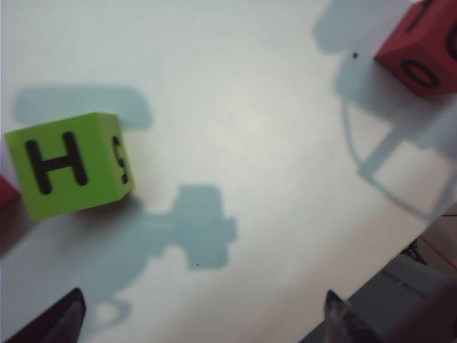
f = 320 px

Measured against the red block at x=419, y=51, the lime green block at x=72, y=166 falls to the left in the image.
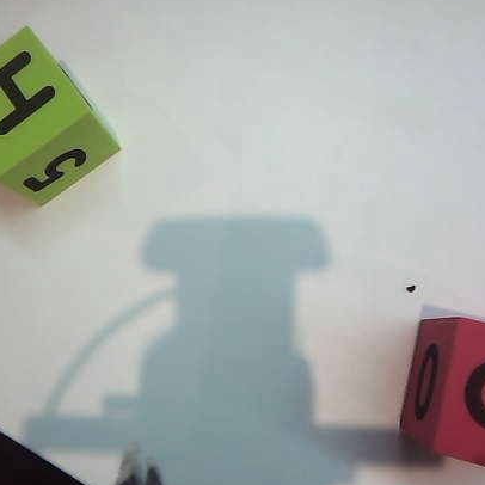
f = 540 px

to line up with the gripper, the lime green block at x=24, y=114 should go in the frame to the right.
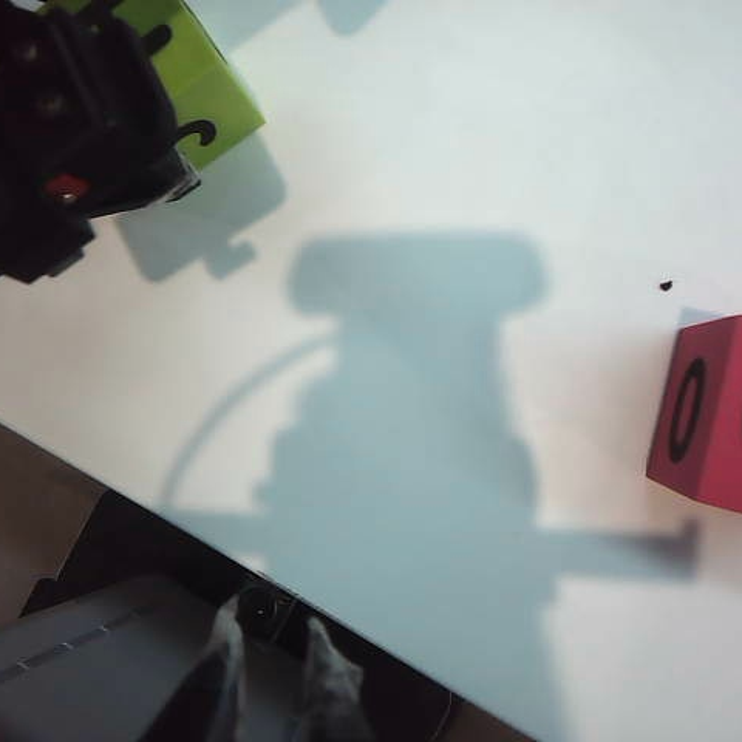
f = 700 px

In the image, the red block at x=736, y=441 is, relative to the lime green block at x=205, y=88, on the right.
